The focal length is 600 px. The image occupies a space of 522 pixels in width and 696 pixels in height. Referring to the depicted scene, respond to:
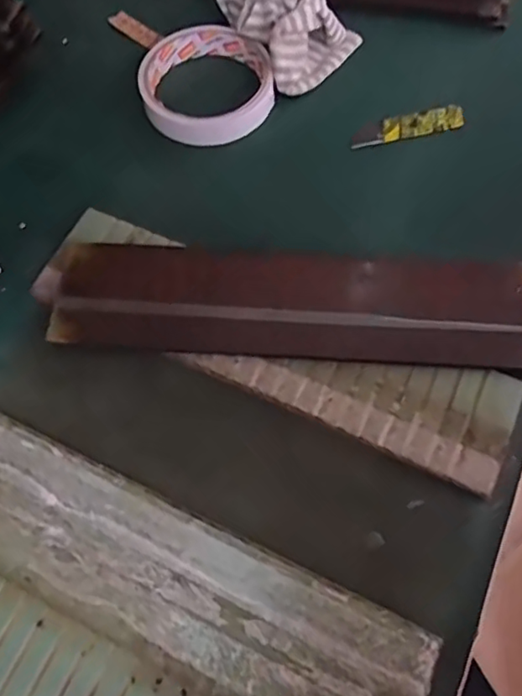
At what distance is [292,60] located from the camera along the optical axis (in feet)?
1.27

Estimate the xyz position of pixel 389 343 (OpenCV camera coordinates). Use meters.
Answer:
(0.069, -0.002, 0.318)

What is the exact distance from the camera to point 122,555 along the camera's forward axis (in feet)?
0.93

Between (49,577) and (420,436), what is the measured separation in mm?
190

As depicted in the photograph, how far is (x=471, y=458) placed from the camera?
0.29 meters

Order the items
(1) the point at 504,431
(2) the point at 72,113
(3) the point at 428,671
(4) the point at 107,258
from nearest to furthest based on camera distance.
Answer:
1. (3) the point at 428,671
2. (1) the point at 504,431
3. (4) the point at 107,258
4. (2) the point at 72,113

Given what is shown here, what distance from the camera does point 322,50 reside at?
41.6cm

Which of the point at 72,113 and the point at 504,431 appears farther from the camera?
the point at 72,113

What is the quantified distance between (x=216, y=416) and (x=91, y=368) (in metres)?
0.07

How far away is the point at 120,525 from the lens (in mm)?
288

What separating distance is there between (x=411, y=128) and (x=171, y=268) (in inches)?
7.33

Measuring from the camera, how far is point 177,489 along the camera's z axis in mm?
297

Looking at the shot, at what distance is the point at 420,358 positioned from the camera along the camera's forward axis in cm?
31.6

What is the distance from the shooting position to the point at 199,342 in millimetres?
323

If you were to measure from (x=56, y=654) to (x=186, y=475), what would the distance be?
96mm

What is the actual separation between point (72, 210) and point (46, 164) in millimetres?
42

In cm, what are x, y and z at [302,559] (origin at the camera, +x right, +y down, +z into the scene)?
(2.0, 9.9, 28.1)

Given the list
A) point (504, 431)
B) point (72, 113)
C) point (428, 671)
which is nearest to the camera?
point (428, 671)

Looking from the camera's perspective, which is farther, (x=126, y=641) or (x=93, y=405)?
(x=93, y=405)

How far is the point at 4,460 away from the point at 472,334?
251mm

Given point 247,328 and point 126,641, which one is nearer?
point 126,641

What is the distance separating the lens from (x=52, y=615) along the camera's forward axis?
0.897ft

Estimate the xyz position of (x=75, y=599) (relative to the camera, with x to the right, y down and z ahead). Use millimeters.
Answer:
(-85, 115, 275)
